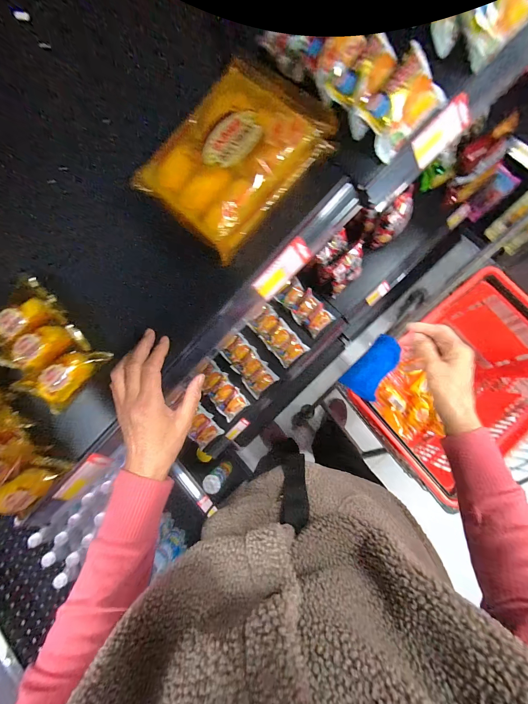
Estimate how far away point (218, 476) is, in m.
1.088
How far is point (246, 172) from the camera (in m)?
0.302
